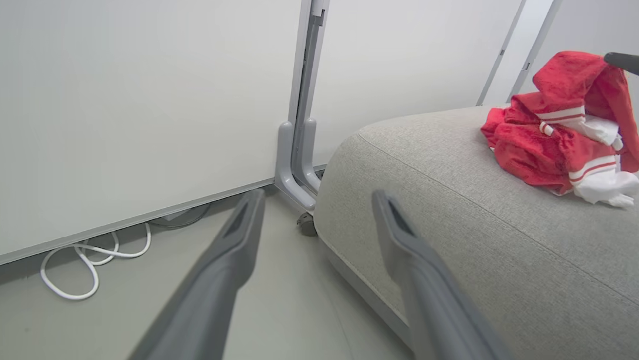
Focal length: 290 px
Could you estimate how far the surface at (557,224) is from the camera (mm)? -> 302mm
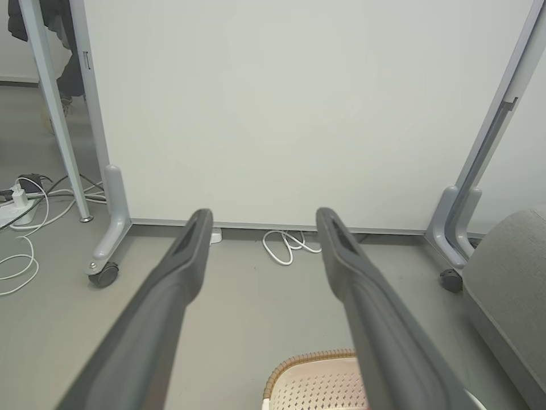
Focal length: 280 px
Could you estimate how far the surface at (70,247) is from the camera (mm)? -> 785mm
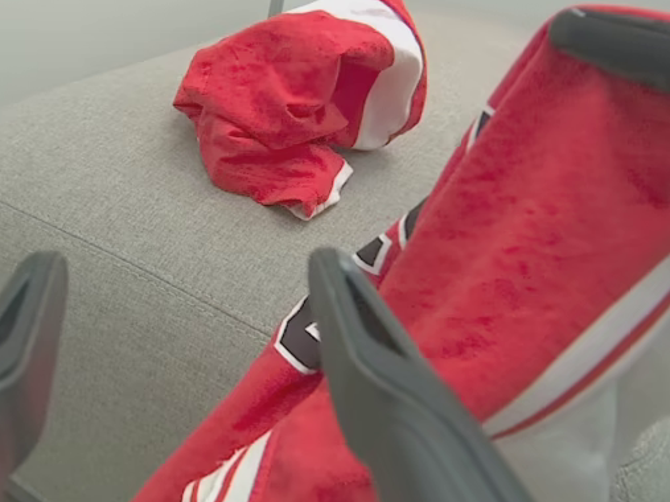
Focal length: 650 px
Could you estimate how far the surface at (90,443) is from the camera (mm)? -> 392mm
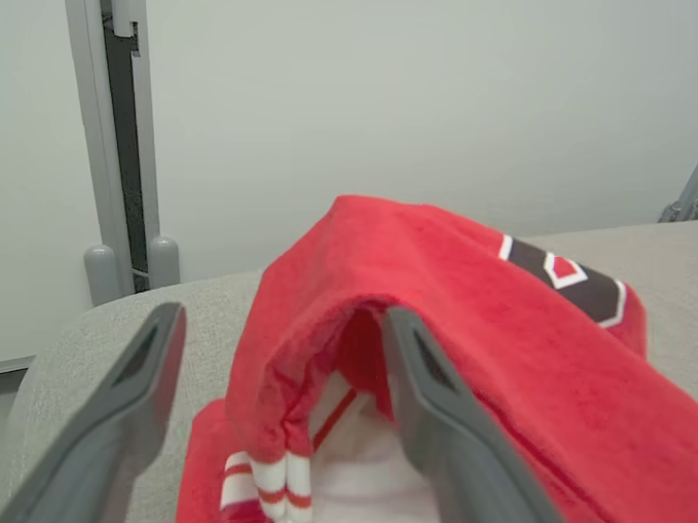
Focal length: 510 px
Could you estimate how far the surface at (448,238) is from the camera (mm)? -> 155mm
